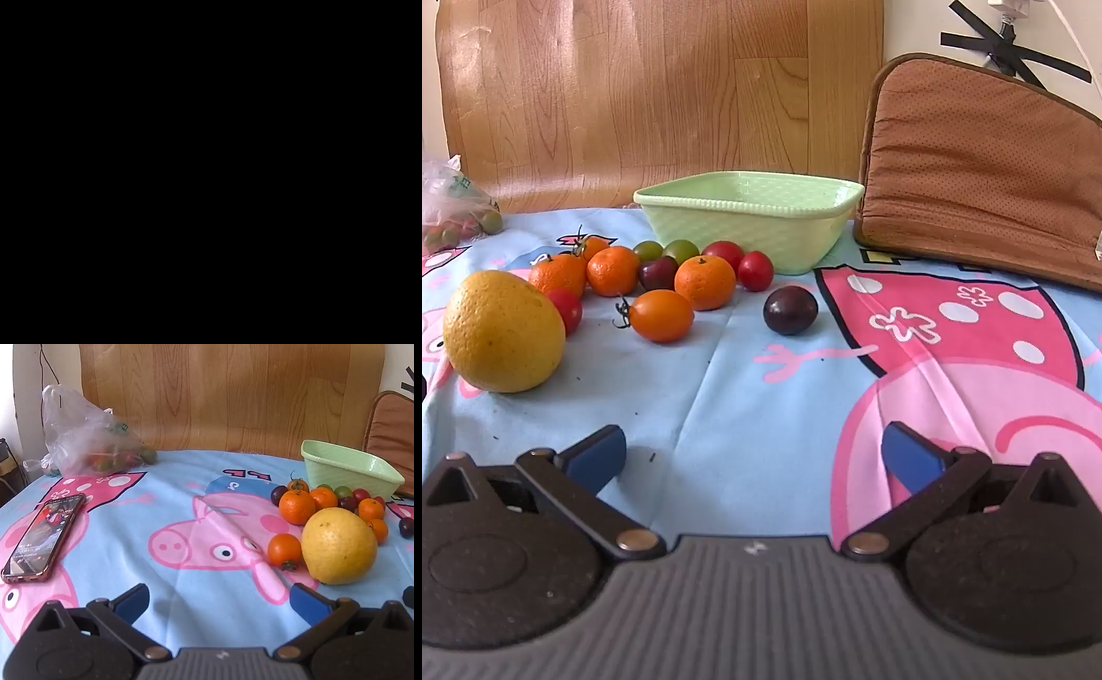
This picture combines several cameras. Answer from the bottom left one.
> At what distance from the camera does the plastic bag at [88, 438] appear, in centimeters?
Roughly 35.3 cm.
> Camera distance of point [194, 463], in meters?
Roughly 0.416 m.
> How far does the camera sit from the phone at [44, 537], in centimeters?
It's 21.8 cm away.
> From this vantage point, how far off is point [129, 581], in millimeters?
Point [129, 581] sits about 176 mm away.
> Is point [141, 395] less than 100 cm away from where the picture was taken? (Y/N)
Y.
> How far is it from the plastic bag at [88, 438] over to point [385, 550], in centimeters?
48.1 cm or so.
